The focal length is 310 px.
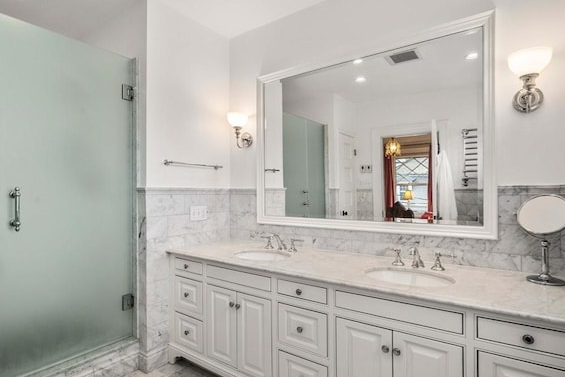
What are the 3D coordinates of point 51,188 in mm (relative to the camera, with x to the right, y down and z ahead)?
(-1437, 2, 1952)

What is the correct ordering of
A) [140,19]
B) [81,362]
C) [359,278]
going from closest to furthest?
[359,278] → [81,362] → [140,19]

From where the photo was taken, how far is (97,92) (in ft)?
7.19

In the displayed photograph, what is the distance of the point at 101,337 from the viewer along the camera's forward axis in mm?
2172

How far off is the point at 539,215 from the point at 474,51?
3.22 ft

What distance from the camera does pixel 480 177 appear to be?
5.68 feet

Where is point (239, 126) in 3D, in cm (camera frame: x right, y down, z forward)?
(-38, -55, 279)

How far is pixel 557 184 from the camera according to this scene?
153 cm

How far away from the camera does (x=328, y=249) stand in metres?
2.31

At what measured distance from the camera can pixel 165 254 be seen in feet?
7.82

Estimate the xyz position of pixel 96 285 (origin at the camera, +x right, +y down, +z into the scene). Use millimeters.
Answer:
(-1291, 675, 2153)

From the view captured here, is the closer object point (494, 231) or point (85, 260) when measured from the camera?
point (494, 231)

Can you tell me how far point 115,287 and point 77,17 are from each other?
224cm

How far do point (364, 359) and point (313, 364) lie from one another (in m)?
0.30

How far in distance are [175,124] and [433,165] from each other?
192 centimetres

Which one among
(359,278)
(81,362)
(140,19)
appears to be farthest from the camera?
(140,19)

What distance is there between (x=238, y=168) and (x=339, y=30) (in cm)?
141

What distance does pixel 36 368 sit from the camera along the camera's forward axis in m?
1.87

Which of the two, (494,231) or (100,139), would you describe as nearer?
(494,231)

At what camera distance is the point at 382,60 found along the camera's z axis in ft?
6.90

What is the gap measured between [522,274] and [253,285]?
1.47m

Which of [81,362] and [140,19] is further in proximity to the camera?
[140,19]

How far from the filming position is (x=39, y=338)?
188 cm
